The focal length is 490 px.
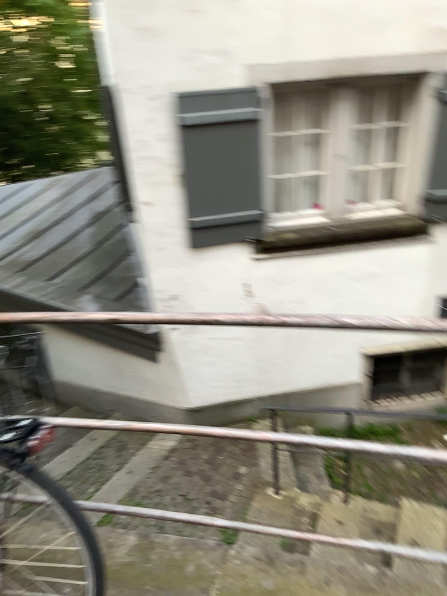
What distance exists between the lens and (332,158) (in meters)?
4.22

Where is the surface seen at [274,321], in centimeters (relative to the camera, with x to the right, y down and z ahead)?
(11, 5, 108)

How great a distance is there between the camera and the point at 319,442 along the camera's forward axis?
1188 millimetres

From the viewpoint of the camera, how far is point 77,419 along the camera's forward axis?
4.69ft

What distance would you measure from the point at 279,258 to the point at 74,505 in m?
3.24

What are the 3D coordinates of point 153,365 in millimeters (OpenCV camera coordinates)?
(-693, 678, 4836)

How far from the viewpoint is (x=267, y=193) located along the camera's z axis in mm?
4289

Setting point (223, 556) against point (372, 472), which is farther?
point (372, 472)

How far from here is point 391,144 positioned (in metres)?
4.28

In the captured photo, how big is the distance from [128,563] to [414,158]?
3816 millimetres

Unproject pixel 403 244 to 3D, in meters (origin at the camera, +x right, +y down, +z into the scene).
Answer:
(1.59, -0.46, 4.40)

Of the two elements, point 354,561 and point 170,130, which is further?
point 170,130

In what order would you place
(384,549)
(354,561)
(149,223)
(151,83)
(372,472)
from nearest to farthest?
(384,549)
(354,561)
(151,83)
(149,223)
(372,472)

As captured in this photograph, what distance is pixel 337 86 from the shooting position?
4.01 metres

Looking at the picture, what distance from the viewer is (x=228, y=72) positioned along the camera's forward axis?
365 centimetres

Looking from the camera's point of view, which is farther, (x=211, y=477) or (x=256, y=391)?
(x=256, y=391)

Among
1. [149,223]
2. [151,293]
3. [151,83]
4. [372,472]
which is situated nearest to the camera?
[151,83]

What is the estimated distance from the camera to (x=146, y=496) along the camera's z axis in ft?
13.5

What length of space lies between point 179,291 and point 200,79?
171 centimetres

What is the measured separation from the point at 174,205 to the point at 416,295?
2.37 metres

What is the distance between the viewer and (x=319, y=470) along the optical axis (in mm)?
4465

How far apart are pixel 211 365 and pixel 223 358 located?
0.46 ft

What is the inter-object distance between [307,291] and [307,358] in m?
0.74
